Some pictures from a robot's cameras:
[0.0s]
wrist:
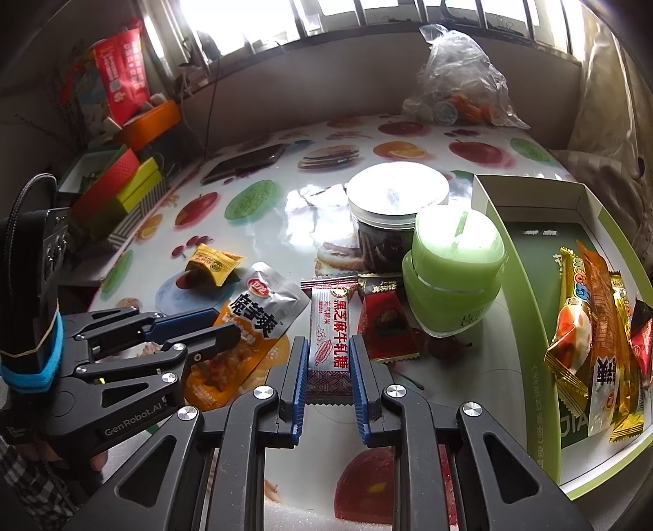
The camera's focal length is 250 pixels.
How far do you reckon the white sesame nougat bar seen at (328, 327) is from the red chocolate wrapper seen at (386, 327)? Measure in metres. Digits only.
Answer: 0.043
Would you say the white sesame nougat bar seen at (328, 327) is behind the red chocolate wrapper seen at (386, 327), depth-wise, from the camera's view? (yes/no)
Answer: No
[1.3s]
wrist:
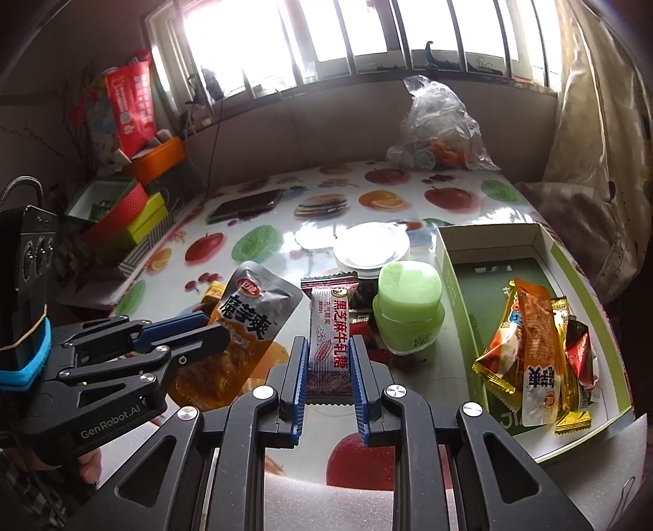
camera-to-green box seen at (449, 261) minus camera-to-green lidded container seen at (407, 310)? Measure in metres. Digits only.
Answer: 0.052
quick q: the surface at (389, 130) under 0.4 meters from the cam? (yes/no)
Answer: No
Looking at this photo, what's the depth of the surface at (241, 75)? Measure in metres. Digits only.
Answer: 0.491
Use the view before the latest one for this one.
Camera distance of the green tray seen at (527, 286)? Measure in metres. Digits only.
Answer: 0.109
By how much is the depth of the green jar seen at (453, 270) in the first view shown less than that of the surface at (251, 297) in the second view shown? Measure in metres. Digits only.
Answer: 0.067
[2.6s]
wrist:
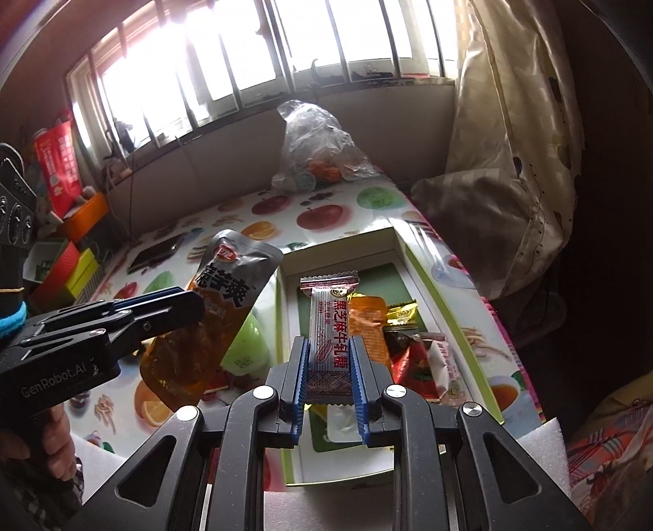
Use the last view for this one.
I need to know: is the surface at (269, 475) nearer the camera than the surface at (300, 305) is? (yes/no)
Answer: Yes
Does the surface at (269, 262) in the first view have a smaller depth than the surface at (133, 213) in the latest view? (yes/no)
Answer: Yes
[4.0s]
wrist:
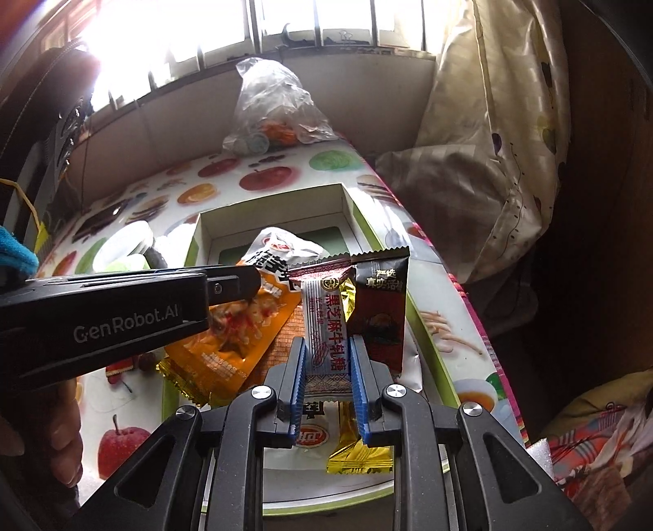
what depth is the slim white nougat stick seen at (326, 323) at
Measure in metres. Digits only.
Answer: 0.116
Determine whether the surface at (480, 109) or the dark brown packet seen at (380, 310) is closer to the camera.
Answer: dark brown packet seen at (380, 310)
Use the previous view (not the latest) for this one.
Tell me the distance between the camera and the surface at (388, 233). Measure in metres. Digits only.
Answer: 0.295
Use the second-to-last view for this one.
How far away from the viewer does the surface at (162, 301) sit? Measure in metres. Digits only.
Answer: 0.113
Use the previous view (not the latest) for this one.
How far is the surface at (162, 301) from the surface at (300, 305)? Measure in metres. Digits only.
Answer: 0.175
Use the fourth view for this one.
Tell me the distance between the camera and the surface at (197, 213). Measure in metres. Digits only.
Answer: 0.303
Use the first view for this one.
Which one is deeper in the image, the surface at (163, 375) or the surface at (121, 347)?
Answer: surface at (121, 347)
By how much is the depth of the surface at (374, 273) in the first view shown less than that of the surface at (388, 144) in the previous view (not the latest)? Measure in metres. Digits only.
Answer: 0.398
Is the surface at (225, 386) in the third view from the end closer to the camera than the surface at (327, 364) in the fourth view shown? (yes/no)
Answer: No
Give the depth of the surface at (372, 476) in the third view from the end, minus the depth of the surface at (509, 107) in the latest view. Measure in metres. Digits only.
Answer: -0.165
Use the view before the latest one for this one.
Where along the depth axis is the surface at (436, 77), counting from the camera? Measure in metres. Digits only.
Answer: 0.470
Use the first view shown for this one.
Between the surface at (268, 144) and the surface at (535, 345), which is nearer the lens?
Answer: surface at (535, 345)
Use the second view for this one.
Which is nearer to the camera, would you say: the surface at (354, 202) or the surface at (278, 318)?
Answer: surface at (278, 318)
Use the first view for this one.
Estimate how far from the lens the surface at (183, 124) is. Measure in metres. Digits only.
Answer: 0.530
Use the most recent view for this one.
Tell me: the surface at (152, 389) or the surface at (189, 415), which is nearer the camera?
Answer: surface at (189, 415)
